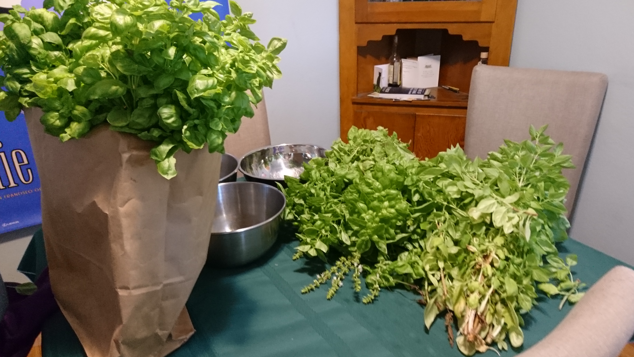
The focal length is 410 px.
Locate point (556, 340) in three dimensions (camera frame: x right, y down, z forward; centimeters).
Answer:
(24, 17, 41)

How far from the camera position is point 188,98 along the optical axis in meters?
0.49

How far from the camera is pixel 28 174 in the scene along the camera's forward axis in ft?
4.77

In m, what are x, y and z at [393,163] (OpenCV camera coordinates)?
(0.15, -0.03, 0.80)

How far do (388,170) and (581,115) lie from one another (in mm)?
844

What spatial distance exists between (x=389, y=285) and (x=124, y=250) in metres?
0.43

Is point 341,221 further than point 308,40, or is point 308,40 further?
point 308,40

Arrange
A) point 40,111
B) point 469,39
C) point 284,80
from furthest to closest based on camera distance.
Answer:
point 284,80
point 469,39
point 40,111

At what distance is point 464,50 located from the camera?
1.94 meters

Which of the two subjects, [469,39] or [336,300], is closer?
[336,300]

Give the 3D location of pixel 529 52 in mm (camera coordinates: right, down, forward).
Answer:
(852, -504, 1654)

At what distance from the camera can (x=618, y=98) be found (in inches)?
54.3

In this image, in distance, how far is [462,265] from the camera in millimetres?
661

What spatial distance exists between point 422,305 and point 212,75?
0.50 metres

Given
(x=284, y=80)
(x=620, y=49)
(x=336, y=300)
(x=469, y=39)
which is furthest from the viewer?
(x=284, y=80)

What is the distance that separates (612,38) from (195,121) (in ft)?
4.87

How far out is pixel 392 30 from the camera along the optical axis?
5.94ft

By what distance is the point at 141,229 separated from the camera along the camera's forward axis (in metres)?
0.52

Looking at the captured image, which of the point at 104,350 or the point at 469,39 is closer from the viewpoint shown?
the point at 104,350

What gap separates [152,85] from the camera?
0.49 meters

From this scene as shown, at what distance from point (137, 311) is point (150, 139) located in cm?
23

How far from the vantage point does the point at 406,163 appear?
2.58 ft

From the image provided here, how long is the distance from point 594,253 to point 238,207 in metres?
0.75
